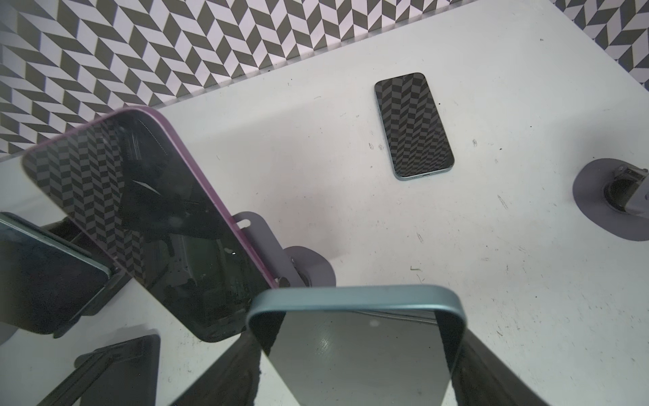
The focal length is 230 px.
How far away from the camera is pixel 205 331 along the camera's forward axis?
164mm

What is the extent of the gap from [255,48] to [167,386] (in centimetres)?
42.6

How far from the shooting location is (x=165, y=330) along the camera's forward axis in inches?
9.53

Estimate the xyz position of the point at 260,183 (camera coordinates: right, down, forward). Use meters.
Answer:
(-0.108, -0.036, 0.295)

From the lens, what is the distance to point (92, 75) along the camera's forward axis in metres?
0.328

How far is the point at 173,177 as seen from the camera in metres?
0.120

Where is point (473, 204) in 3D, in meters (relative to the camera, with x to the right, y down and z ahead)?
(0.142, -0.009, 0.250)

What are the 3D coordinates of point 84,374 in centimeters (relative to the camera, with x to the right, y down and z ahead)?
(-23.5, 13.5, 20.5)

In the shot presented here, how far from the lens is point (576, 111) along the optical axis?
0.279 metres

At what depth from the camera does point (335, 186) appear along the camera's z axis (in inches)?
11.00

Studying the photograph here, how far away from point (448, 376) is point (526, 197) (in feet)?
0.786

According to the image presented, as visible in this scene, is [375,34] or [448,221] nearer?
[448,221]

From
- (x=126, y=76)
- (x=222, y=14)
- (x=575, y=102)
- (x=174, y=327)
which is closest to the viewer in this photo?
(x=174, y=327)

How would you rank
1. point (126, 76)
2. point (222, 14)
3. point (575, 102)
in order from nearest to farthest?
1. point (575, 102)
2. point (222, 14)
3. point (126, 76)

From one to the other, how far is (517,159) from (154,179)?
0.335m

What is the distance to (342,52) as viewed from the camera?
363mm

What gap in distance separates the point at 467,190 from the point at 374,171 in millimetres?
107

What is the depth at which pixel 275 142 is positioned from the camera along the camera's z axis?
1.041 ft

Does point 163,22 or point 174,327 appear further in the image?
point 163,22

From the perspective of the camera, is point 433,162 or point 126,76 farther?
point 126,76

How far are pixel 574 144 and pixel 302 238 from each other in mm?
330

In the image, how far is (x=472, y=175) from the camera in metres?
0.263

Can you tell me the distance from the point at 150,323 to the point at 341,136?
0.301m
